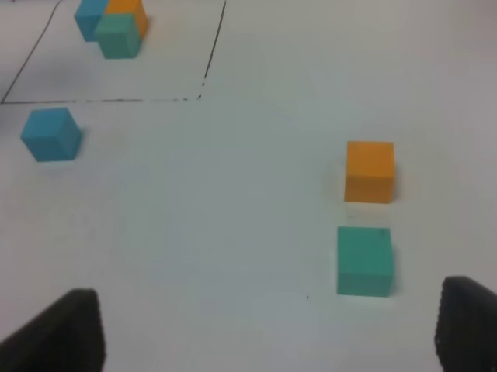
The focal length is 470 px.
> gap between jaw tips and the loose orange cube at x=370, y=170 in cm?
30.9 cm
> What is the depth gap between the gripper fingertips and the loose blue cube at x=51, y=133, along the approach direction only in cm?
36.6 cm
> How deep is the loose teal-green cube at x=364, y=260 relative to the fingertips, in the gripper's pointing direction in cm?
20.6 cm
